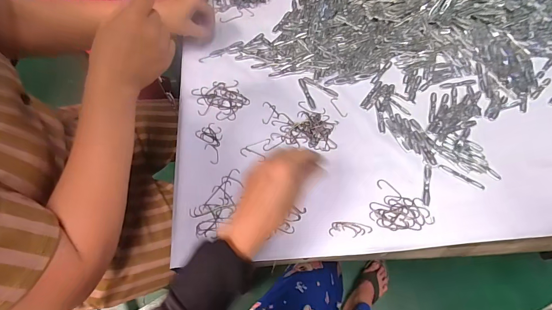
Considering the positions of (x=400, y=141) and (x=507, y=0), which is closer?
(x=400, y=141)

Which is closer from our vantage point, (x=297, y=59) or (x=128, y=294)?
(x=128, y=294)

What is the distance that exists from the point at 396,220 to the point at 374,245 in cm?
4.8

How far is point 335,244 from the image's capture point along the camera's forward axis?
0.437 m

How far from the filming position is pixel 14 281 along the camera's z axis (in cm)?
24.4

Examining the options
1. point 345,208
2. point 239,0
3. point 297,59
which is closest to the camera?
point 345,208

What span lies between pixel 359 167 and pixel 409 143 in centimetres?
9.7

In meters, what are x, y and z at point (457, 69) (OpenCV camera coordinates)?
(0.336, -0.159, 0.584)

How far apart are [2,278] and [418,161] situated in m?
0.508

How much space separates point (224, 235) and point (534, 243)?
47.7 centimetres

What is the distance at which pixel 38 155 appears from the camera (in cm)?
32.8

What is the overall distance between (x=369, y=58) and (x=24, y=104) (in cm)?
52.6

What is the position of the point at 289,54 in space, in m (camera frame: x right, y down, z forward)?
(0.026, -0.187, 0.590)

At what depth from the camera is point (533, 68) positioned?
583 millimetres

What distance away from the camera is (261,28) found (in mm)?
622

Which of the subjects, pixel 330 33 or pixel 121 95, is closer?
pixel 121 95

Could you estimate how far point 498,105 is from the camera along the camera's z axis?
54.6 cm

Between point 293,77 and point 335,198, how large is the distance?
23.4 cm

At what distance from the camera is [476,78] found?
1.890 feet

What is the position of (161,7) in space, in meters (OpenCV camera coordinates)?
(-0.187, -0.242, 0.517)

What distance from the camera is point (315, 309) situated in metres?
0.535

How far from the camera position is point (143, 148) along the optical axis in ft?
2.062

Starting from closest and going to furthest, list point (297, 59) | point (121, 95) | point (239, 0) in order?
point (121, 95)
point (297, 59)
point (239, 0)
